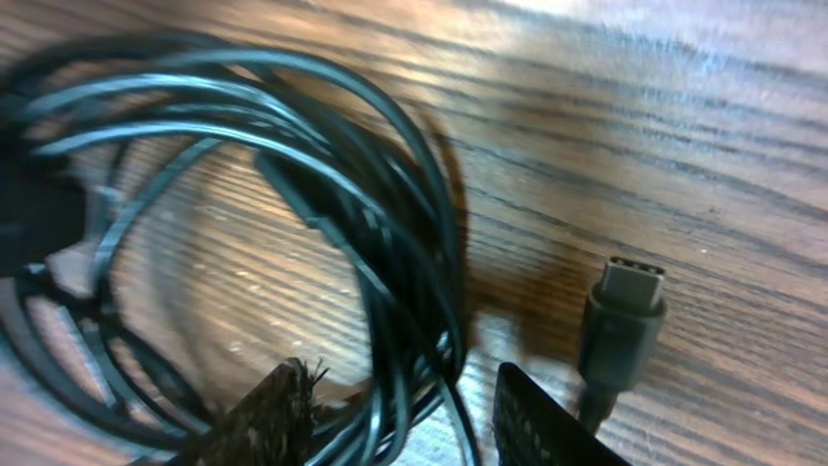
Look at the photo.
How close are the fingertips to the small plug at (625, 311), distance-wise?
5.0 centimeters

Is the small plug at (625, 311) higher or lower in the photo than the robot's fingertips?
higher

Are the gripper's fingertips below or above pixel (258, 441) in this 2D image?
above

